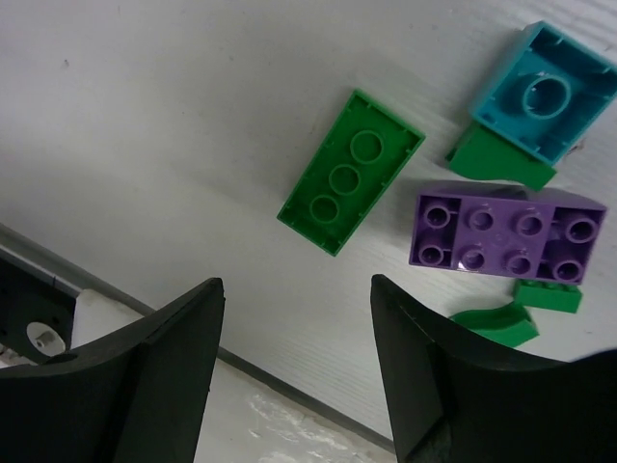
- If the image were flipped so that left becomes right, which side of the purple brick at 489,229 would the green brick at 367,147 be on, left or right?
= right
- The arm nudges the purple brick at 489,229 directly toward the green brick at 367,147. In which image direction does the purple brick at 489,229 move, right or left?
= left
